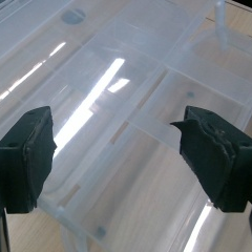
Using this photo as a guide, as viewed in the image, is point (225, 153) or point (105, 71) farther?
point (105, 71)

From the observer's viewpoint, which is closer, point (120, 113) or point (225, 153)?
point (225, 153)

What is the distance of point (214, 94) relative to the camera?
0.395 meters

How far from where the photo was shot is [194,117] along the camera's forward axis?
0.101 meters

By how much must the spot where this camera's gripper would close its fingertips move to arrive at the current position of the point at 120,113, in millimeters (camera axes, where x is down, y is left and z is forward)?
(-22, 8, 243)

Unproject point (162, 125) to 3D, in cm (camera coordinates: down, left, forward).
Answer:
(-0.1, -5.4, 35.6)

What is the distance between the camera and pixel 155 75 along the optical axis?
397 millimetres

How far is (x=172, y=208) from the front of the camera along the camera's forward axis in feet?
0.985

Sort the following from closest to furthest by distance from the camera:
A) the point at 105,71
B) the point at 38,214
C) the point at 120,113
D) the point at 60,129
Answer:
the point at 38,214 < the point at 60,129 < the point at 120,113 < the point at 105,71

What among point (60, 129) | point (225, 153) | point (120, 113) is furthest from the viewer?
point (120, 113)

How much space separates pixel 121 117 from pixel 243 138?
0.273 meters

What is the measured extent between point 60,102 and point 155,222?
0.216m

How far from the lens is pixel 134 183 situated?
0.309 m

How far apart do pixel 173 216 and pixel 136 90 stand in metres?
0.196

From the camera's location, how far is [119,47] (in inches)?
16.23

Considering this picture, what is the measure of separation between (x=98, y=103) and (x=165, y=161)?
133 mm

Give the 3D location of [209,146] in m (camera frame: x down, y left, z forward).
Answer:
(0.008, -0.031, 0.089)

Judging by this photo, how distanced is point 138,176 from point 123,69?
18.3cm

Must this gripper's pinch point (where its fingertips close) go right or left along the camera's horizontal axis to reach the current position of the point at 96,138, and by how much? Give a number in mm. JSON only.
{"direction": "left", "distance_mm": 42}

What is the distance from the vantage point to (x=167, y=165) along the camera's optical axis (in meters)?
0.327

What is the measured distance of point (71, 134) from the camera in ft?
1.075

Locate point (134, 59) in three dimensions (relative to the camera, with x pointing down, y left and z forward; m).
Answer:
(-0.117, -0.015, 0.406)

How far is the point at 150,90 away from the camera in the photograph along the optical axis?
38.2cm

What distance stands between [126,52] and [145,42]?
0.046 meters

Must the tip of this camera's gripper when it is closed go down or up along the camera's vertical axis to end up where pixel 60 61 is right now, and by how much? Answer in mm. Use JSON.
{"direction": "up", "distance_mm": 112}

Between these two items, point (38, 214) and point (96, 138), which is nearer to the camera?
point (38, 214)

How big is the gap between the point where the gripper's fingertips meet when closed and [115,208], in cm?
20.7
